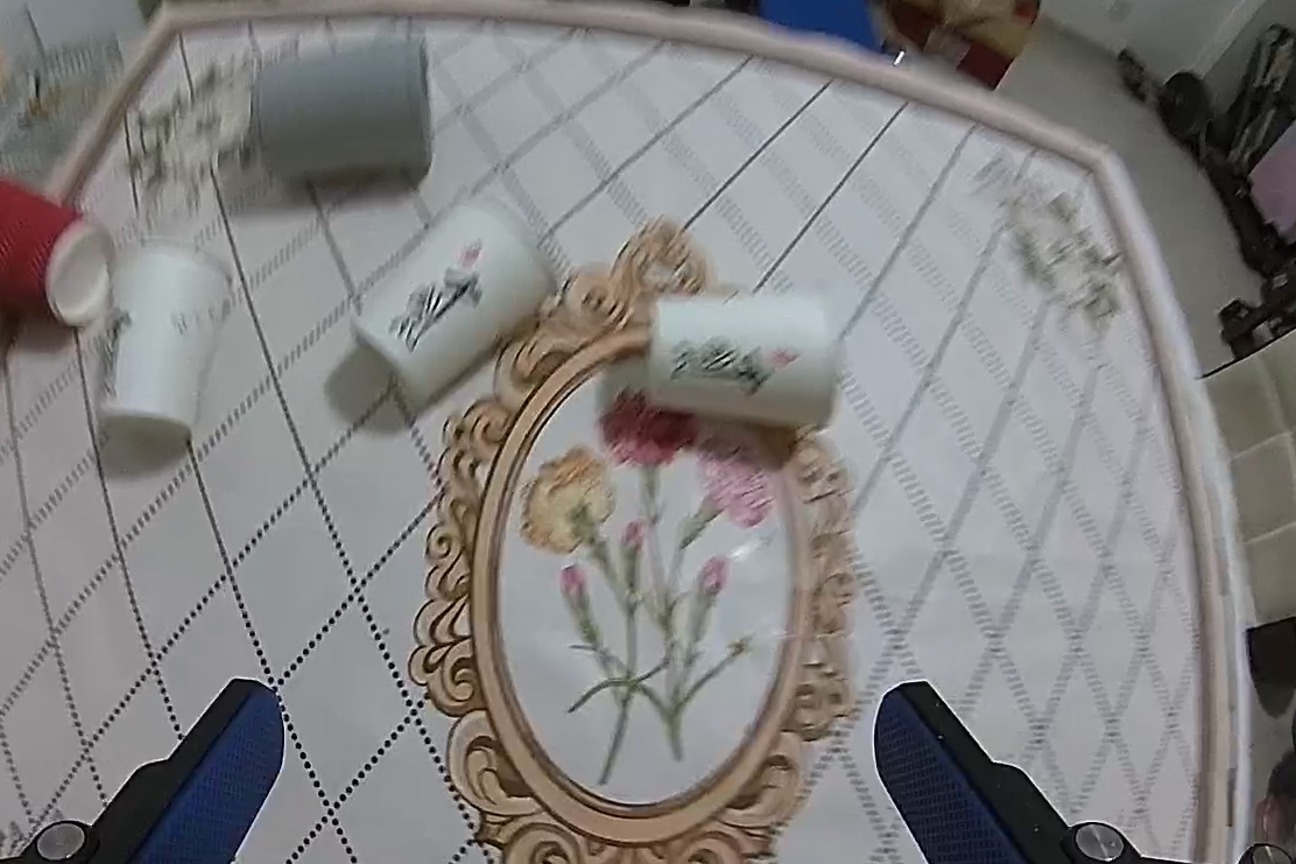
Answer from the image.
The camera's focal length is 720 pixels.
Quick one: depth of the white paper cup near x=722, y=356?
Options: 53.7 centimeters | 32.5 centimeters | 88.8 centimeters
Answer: 32.5 centimeters
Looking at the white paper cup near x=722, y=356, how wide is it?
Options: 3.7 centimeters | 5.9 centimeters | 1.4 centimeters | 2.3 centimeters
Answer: 5.9 centimeters
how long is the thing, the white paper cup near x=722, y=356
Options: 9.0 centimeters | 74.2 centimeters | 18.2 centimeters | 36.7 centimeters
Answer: 9.0 centimeters
